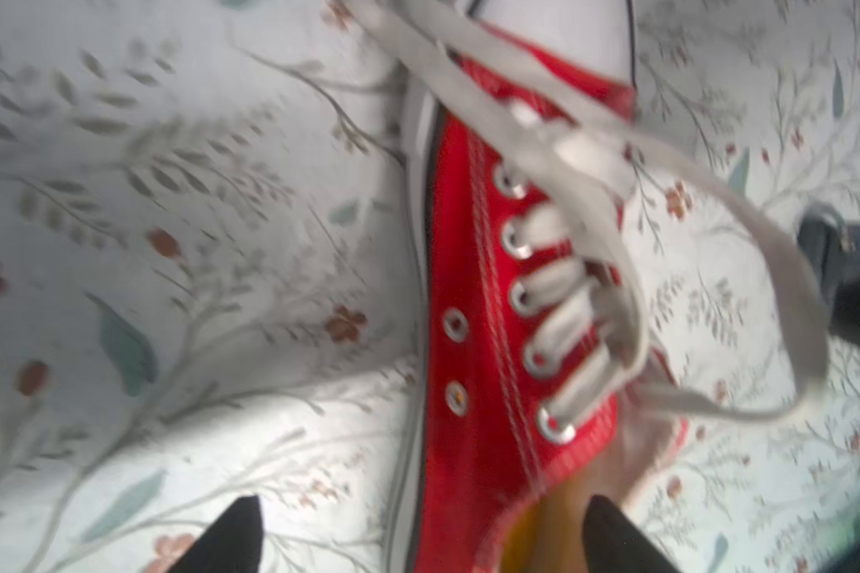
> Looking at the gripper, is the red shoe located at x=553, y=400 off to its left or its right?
right
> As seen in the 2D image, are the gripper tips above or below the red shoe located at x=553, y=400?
below
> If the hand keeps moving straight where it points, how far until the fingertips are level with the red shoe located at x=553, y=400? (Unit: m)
0.026 meters
